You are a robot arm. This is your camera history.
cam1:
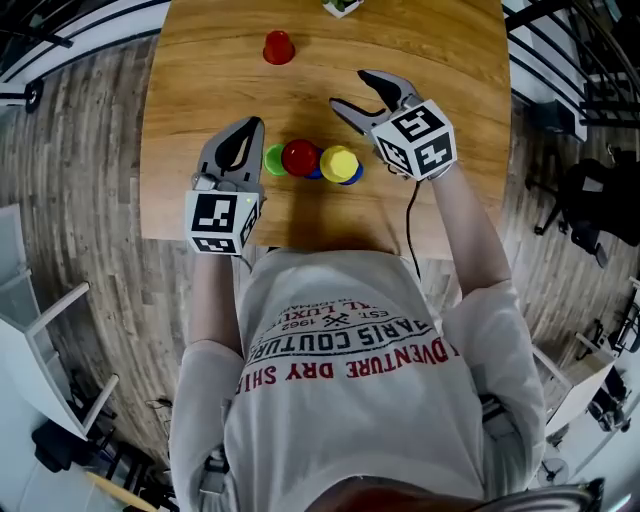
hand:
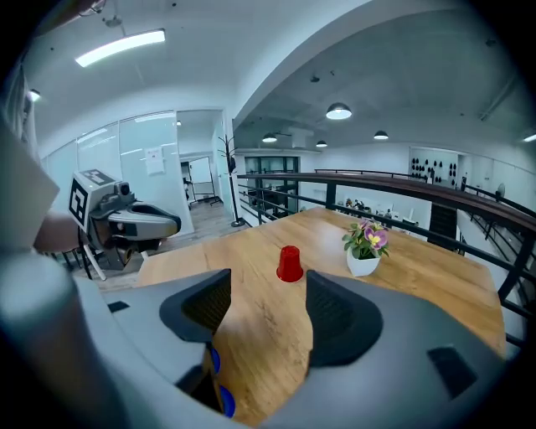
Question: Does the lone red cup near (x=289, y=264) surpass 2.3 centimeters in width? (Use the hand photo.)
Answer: Yes

